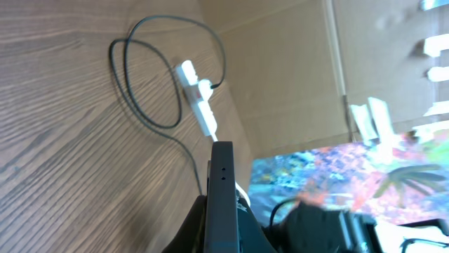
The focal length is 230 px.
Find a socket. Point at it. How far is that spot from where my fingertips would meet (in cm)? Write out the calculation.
Where the fingertips would meet: at (222, 207), depth ~ 9.5 cm
Socket: at (198, 102), depth ~ 58.7 cm
Ahead = object depth - fingertip depth = 58.7 - 9.5 = 49.2 cm
Right of the fingertips ~ -6.8 cm
Down from the fingertips ~ -9.7 cm
Straight-line distance = sqrt(ahead**2 + right**2 + down**2) = sqrt(49.2**2 + (-6.8)**2 + (-9.7)**2) = 50.6 cm
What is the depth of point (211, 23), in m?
0.889
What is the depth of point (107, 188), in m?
0.310
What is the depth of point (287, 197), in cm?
118.7
